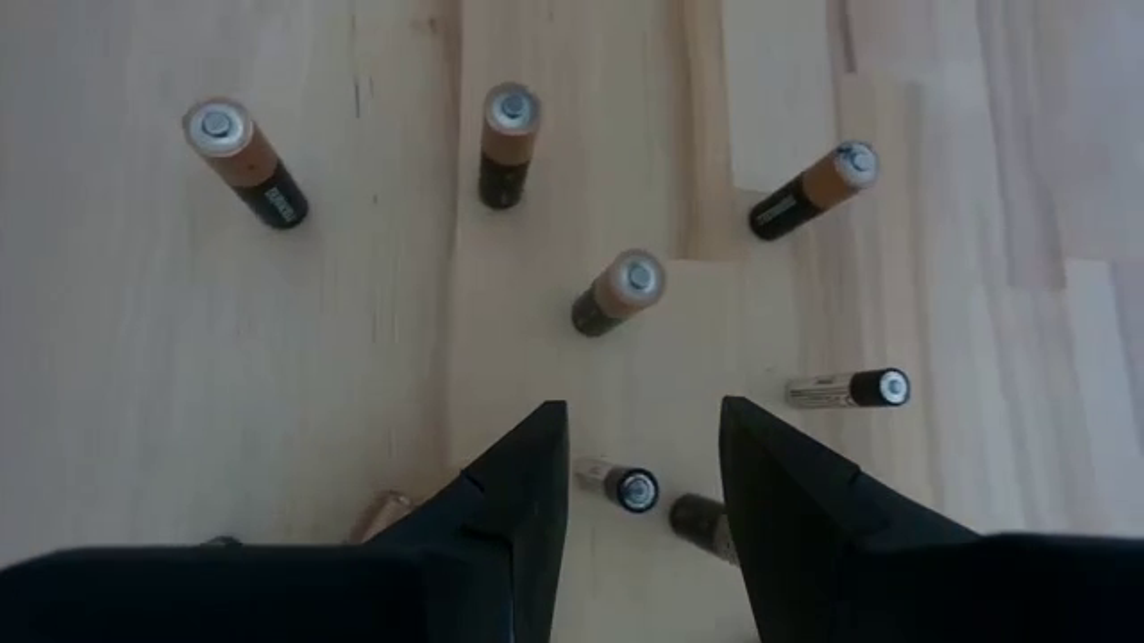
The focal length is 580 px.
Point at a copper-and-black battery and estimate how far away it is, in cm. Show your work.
Pixel: (510, 131)
Edge pixels: (481, 144), (533, 147)
Size in pixels = √((533 − 481)² + (147 − 144)²) = 52 px
Actual size ≈ 1.3 cm
Depth = focal length × actual size / size in pixels = 580 × 1.3 / 52 = 14.5 cm
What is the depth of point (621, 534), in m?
0.173
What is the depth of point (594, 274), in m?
0.185
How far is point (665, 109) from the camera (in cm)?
20.0
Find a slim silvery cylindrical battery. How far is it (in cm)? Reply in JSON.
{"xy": [867, 386], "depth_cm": 15.5}
